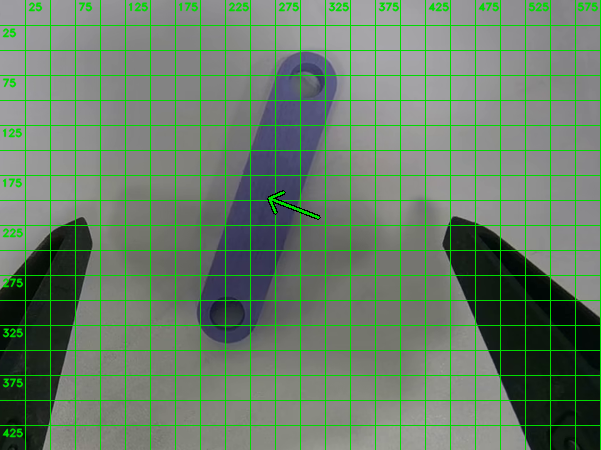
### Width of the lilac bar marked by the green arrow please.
1.8 cm

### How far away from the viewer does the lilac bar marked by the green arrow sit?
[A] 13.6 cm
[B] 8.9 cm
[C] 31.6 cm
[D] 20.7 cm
[A] 13.6 cm

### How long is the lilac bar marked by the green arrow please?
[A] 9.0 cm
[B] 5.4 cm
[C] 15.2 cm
[A] 9.0 cm

